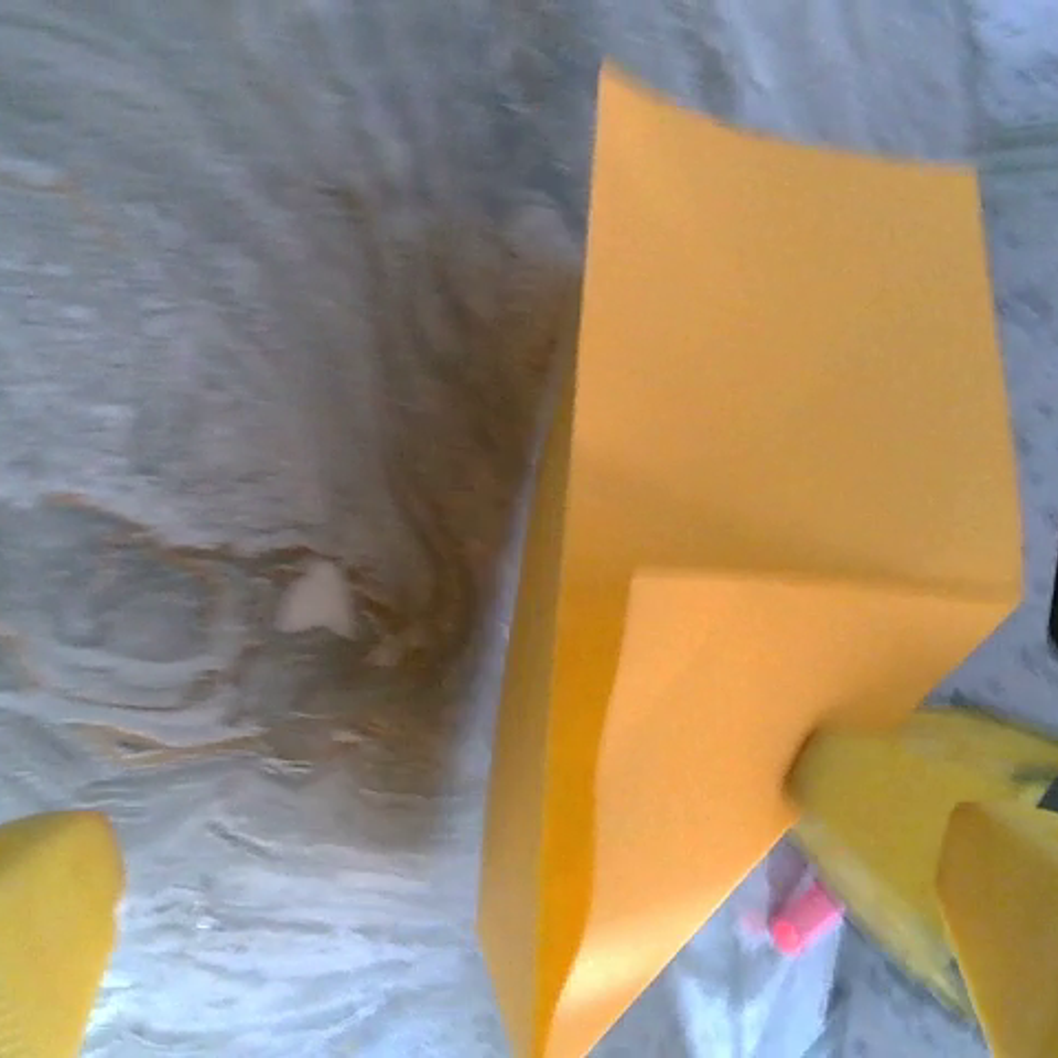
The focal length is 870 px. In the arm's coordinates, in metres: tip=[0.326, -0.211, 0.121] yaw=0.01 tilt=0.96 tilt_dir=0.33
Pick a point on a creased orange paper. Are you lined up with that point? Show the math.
Creased orange paper: pixel (772, 545)
Where the gripper would land if lowered straight down: (53, 661)
Gap right in the picture ≈ 0.087 m
Gap up in the picture ≈ 0.019 m
Picture right, in the arm's axes = (cos(yaw), sin(yaw)) = (cos(0.01), sin(0.01)) = (1.000, 0.010)
Picture up, in the arm's axes = (-sin(yaw), cos(yaw)) = (-0.010, 1.000)
Move = gap right × picture right + gap up × picture up = 0.087 × (1.000, 0.010) + 0.019 × (-0.010, 1.000) = (0.087, 0.020) m
Target = tip + move = (0.326, -0.211) + (0.087, 0.020) = (0.413, -0.191) m
Distance to move = √(0.087² + 0.020²) = 0.089 m
Lined up (within 0.02 m)? 0.089 ≥ 0.02, so no
